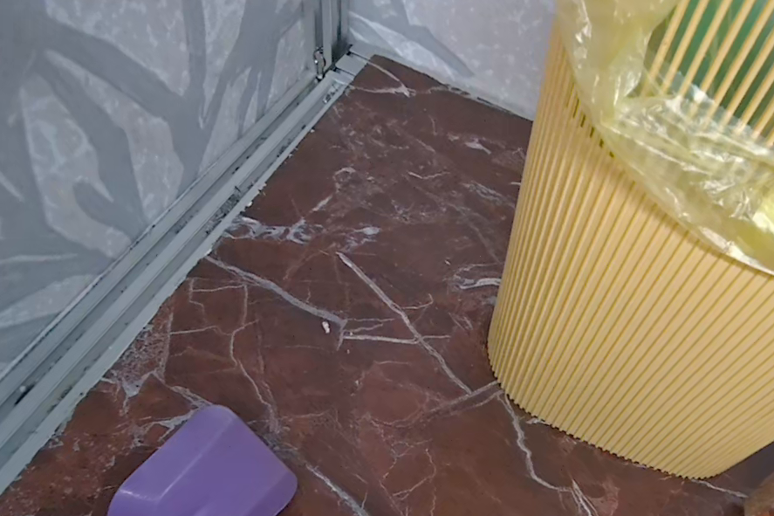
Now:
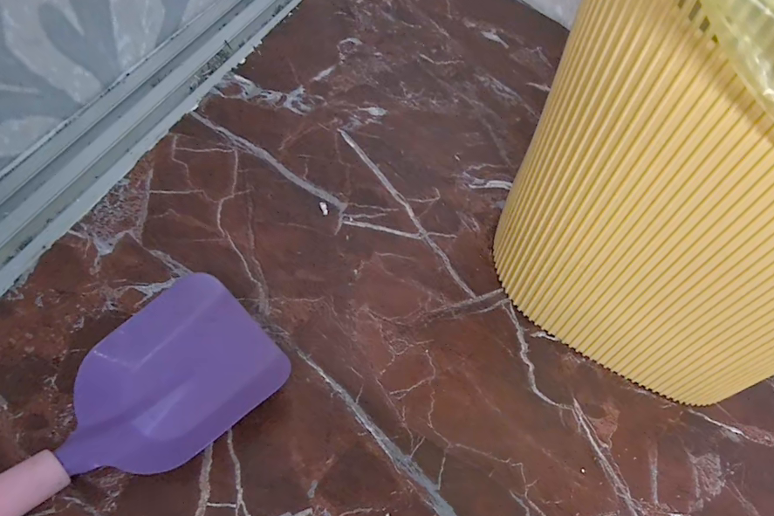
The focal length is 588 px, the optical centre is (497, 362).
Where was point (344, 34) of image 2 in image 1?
[339, 165]
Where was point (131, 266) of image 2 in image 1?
[155, 404]
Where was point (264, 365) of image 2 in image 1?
[273, 483]
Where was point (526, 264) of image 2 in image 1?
[514, 362]
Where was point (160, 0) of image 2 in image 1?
[179, 159]
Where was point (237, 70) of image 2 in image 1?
[245, 212]
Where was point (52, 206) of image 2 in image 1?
[88, 356]
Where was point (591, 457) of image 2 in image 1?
out of view
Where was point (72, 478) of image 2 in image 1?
out of view
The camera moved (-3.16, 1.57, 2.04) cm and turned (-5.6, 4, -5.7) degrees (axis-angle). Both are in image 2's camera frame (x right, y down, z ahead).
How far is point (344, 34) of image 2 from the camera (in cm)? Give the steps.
In image 1: (339, 165)
Lens distortion: small, but non-square pixels can throw off triangulation
Estimated depth ≈ 43.0 cm
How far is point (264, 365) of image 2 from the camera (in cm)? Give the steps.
In image 1: (273, 483)
Lens distortion: small, but non-square pixels can throw off triangulation
Estimated depth ≈ 28.7 cm
